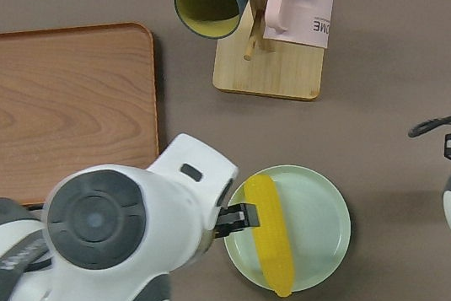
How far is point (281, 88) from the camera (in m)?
0.863
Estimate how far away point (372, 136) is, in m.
0.869
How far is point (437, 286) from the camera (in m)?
0.846
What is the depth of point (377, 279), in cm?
84.6
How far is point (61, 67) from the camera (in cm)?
87.1
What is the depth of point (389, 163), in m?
0.859
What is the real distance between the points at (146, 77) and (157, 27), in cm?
8.2
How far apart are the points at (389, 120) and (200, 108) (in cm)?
28.6
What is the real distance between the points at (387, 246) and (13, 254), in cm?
53.4
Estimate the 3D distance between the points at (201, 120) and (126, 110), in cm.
10.9
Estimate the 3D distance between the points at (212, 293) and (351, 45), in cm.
42.8
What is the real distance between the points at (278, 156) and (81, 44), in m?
0.345
